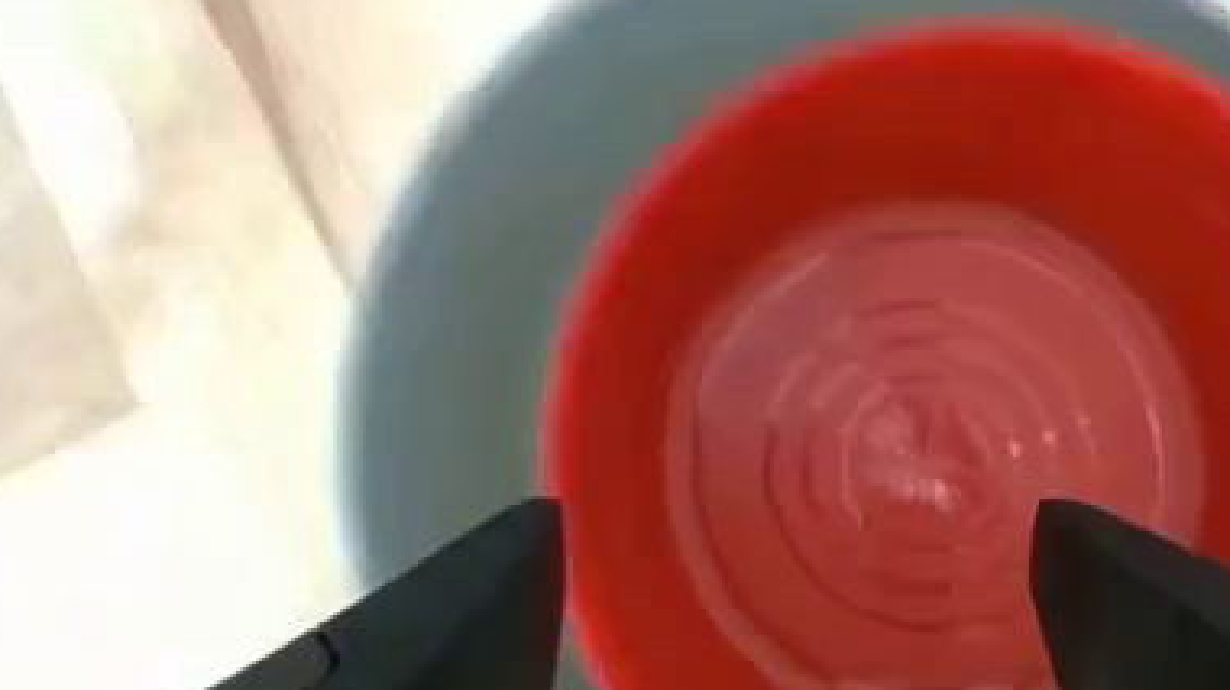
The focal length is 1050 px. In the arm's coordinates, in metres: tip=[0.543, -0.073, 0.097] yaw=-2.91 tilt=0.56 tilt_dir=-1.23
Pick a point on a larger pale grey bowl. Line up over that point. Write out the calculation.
Larger pale grey bowl: at (445, 335)
Where the gripper would land: (803, 566)
Offset right in the image ≈ -0.051 m
Offset up in the image ≈ 0.033 m
Image right, in the arm's axes = (cos(yaw), sin(yaw)) = (cos(-2.91), sin(-2.91)) = (-0.973, -0.230)
Image up, in the arm's axes = (-sin(yaw), cos(yaw)) = (0.230, -0.973)
Move = offset right * image right + offset up * image up = -0.051 * (-0.973, -0.230) + 0.033 * (0.230, -0.973) = (0.057, -0.020) m
Target = tip + move = (0.543, -0.073) + (0.057, -0.020) = (0.600, -0.093) m
Distance to move = sqrt(0.057^2 + (-0.020)^2) = 0.060 m
Lined up to begin with (within 0.02 m)? 0.060 >= 0.02, so no
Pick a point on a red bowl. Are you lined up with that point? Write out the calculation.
Red bowl: at (966, 429)
Where the gripper would land: (803, 566)
Offset right in the image ≈ 0.025 m
Offset up in the image ≈ 0.021 m
Image right, in the arm's axes = (cos(yaw), sin(yaw)) = (cos(-2.91), sin(-2.91)) = (-0.973, -0.230)
Image up, in the arm's axes = (-sin(yaw), cos(yaw)) = (0.230, -0.973)
Move = offset right * image right + offset up * image up = 0.025 * (-0.973, -0.230) + 0.021 * (0.230, -0.973) = (-0.019, -0.026) m
Target = tip + move = (0.543, -0.073) + (-0.019, -0.026) = (0.524, -0.099) m
Distance to move = sqrt((-0.019)^2 + (-0.026)^2) = 0.032 m
Lined up (within 0.02 m)? 0.032 >= 0.02, so no
